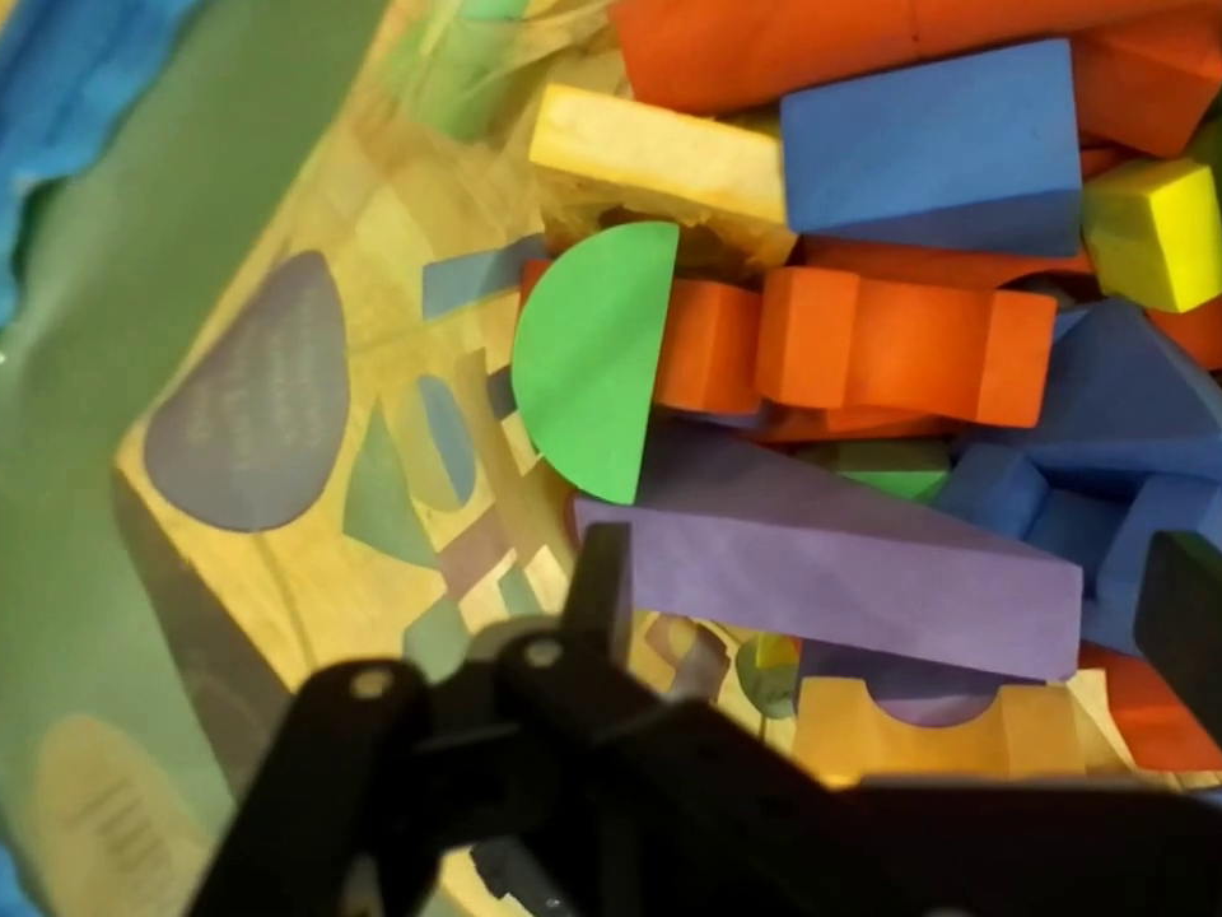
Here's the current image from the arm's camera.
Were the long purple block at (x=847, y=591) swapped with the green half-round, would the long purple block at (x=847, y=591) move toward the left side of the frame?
Yes.
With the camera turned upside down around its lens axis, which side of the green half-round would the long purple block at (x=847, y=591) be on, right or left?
Left.
